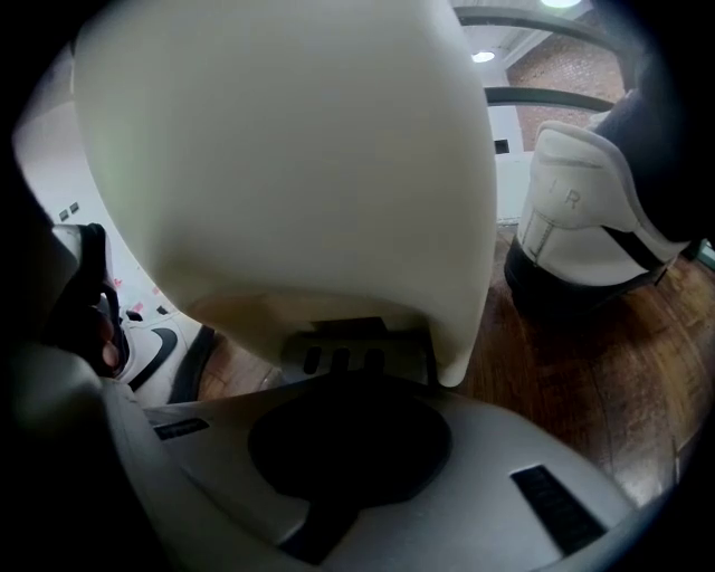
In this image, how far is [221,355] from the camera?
0.280m

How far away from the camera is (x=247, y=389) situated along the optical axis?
0.215m

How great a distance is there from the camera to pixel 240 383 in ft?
0.740

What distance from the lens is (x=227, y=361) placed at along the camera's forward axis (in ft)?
0.873

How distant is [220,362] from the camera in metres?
0.268

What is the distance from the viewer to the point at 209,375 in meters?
0.251

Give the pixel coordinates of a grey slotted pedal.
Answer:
(355,349)

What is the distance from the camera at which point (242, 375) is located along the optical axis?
236 mm
